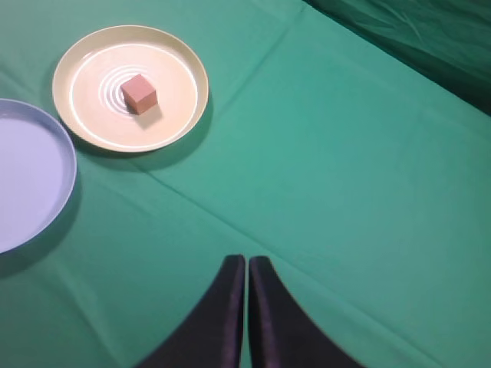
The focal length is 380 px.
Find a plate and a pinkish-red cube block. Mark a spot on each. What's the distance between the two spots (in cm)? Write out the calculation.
Plate: at (90, 73), depth ~ 49.1 cm
Pinkish-red cube block: at (139, 92), depth ~ 45.9 cm
Gap across the image ~ 7.8 cm
Depth gap = 49.1 - 45.9 = 3.2 cm
Distance = sqrt(gap across the image**2 + depth gap**2) = sqrt(7.8**2 + 3.2**2) = 8.4 cm
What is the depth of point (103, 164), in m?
0.45
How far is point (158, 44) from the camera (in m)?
0.52
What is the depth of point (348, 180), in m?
0.48
